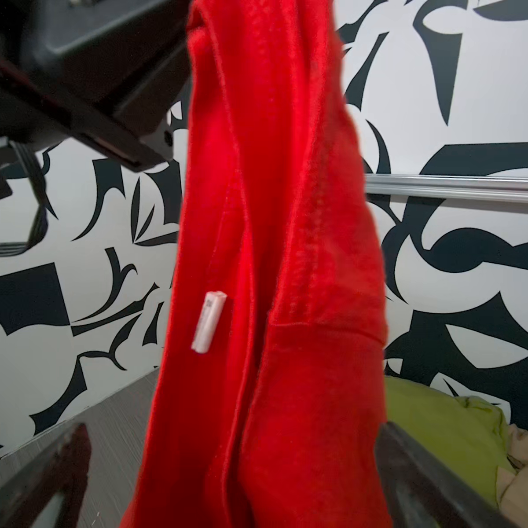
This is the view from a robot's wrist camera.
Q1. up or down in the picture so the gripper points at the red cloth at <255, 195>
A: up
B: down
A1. A: up

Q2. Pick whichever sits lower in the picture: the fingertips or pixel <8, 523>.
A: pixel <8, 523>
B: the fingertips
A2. A: pixel <8, 523>

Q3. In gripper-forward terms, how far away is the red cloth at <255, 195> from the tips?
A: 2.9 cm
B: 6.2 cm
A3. A: 2.9 cm

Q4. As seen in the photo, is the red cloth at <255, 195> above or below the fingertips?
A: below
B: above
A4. B: above

